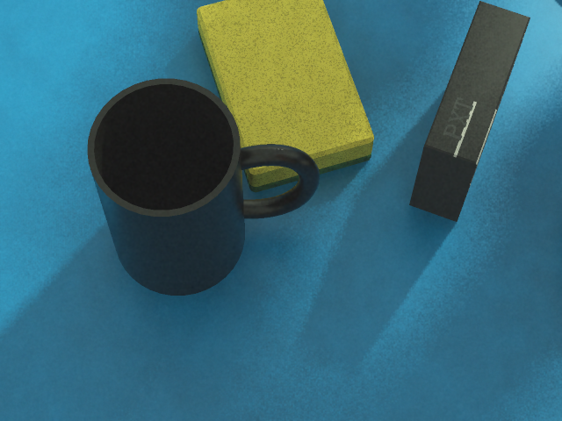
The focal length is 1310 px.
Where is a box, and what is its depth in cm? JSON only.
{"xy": [468, 110], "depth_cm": 61.9}
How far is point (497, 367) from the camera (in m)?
0.65
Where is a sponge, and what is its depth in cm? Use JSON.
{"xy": [285, 82], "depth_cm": 67.9}
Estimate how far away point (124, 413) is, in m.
0.64
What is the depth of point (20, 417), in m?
0.64
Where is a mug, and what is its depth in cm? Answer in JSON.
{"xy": [177, 167], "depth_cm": 67.2}
